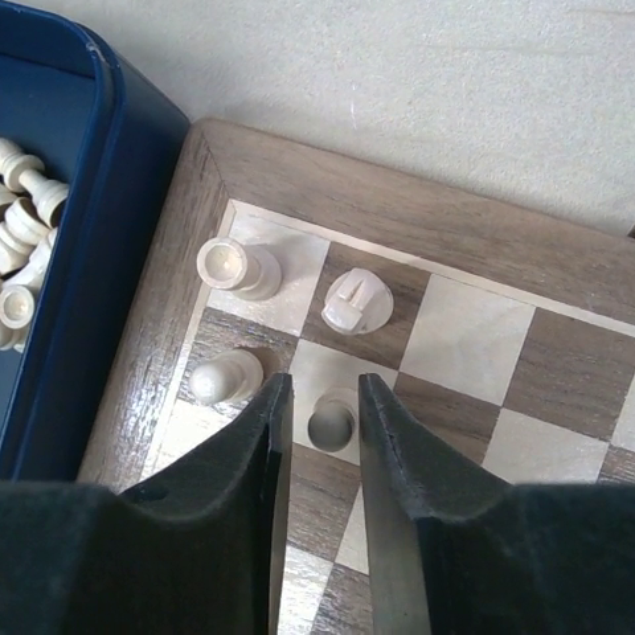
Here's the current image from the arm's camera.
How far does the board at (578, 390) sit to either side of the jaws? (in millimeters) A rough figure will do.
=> right: 70
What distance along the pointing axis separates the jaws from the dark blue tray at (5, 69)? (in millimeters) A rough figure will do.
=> 123
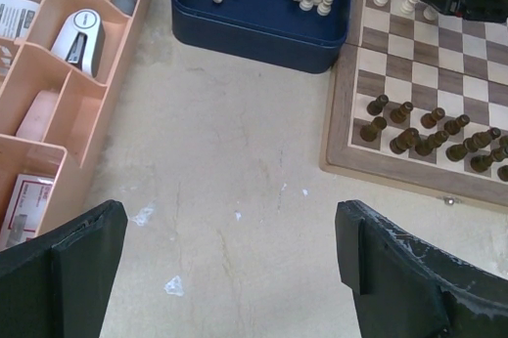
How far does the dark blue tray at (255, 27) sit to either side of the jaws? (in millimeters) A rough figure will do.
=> right: 6
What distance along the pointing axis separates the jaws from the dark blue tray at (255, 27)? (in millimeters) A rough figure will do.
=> 283
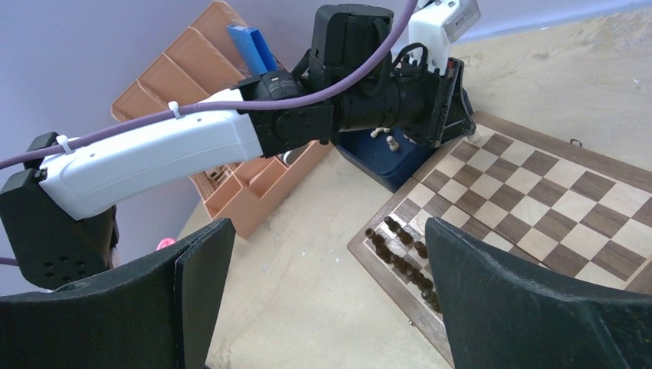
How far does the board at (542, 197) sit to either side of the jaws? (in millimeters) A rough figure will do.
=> right: 245
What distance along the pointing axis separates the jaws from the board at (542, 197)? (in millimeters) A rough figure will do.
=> 151
